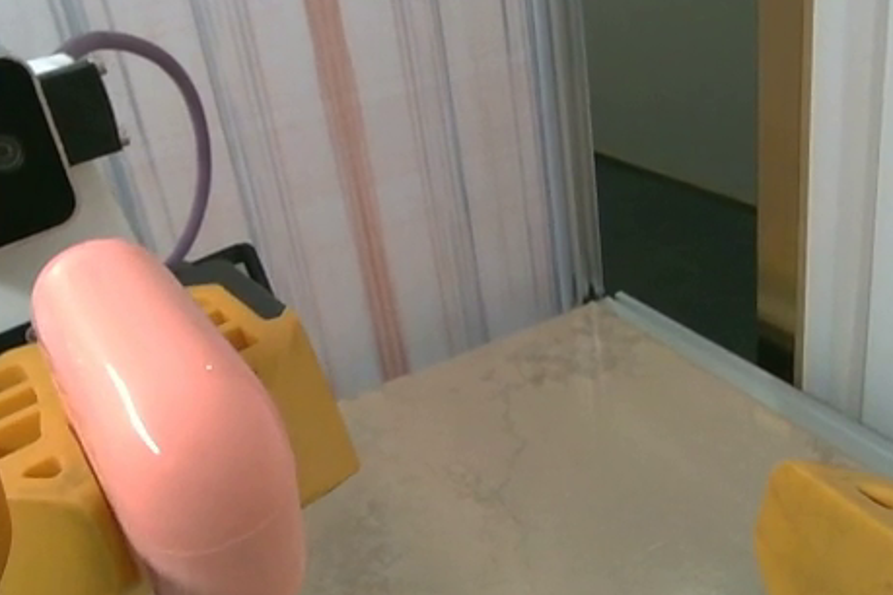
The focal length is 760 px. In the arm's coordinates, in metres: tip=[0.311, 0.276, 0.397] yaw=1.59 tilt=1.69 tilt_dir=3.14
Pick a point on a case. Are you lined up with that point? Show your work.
Case: pixel (176, 457)
Spot straight below the gripper: below the image
Error right in the image: about -0.022 m
Error up in the image: about -0.006 m (measured in the arm's xy plane; from this camera angle, the point appears above the landing spot)
Image right, in the arm's axes = (cos(yaw), sin(yaw)) = (cos(1.59), sin(1.59)) = (-0.019, 1.000)
Image up, in the arm's axes = (-sin(yaw), cos(yaw)) = (-1.000, -0.019)
Move = error right * image right + error up * image up = -0.022 * (-0.019, 1.000) + (-0.006) * (-1.000, -0.019) = (0.006, -0.022) m
Target = tip + move = (0.311, 0.276) + (0.006, -0.022) = (0.317, 0.254) m
Distance to move = sqrt(0.006^2 + (-0.022)^2) = 0.023 m
Lined up (within 0.02 m)? 0.023 >= 0.02, so no
